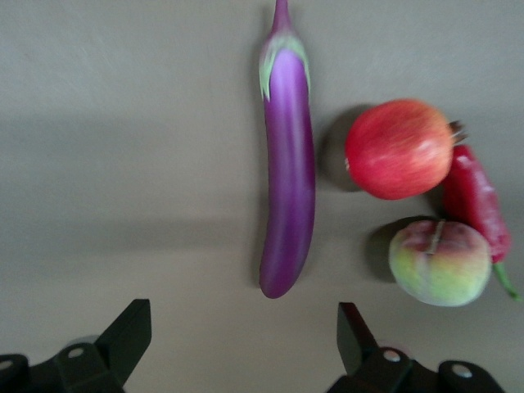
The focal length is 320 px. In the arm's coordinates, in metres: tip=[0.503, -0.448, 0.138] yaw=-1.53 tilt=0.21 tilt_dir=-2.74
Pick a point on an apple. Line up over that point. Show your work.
Apple: pixel (439, 258)
Going straight down, the gripper lands at: (241, 222)
Offset right in the picture ≈ 0.165 m
Offset up in the picture ≈ -0.019 m
Picture right, in the arm's axes = (cos(yaw), sin(yaw)) = (cos(-1.53), sin(-1.53)) = (0.041, -0.999)
Picture up, in the arm's axes = (-sin(yaw), cos(yaw)) = (0.999, 0.041)
Move = offset right × picture right + offset up × picture up = 0.165 × (0.041, -0.999) + (-0.019) × (0.999, 0.041) = (-0.012, -0.166) m
Goal = tip + move = (0.503, -0.448) + (-0.012, -0.166) = (0.491, -0.614) m
Length of the move = √((-0.012)² + (-0.166)²) = 0.166 m
Lined up before moving (within 0.02 m)? 0.166 ≥ 0.02, so no
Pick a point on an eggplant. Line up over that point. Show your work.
Eggplant: pixel (282, 65)
Going straight down, the gripper lands at: (241, 222)
Offset right in the picture ≈ 0.036 m
Offset up in the picture ≈ 0.135 m
Picture right, in the arm's axes = (cos(yaw), sin(yaw)) = (cos(-1.53), sin(-1.53)) = (0.041, -0.999)
Picture up, in the arm's axes = (-sin(yaw), cos(yaw)) = (0.999, 0.041)
Move = offset right × picture right + offset up × picture up = 0.036 × (0.041, -0.999) + 0.135 × (0.999, 0.041) = (0.136, -0.030) m
Goal = tip + move = (0.503, -0.448) + (0.136, -0.030) = (0.639, -0.478) m
Length of the move = √(0.136² + (-0.030)²) = 0.139 m
Lined up before moving (within 0.02 m)? 0.139 ≥ 0.02, so no
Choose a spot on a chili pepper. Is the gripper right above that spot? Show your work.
Chili pepper: pixel (470, 194)
Going straight down, the gripper lands at: (241, 222)
Offset right in the picture ≈ 0.194 m
Offset up in the picture ≈ 0.032 m
Picture right, in the arm's axes = (cos(yaw), sin(yaw)) = (cos(-1.53), sin(-1.53)) = (0.041, -0.999)
Picture up, in the arm's axes = (-sin(yaw), cos(yaw)) = (0.999, 0.041)
Move = offset right × picture right + offset up × picture up = 0.194 × (0.041, -0.999) + 0.032 × (0.999, 0.041) = (0.040, -0.192) m
Goal = tip + move = (0.503, -0.448) + (0.040, -0.192) = (0.543, -0.640) m
Length of the move = √(0.040² + (-0.192)²) = 0.196 m
Lined up (within 0.02 m)? 0.196 ≥ 0.02, so no
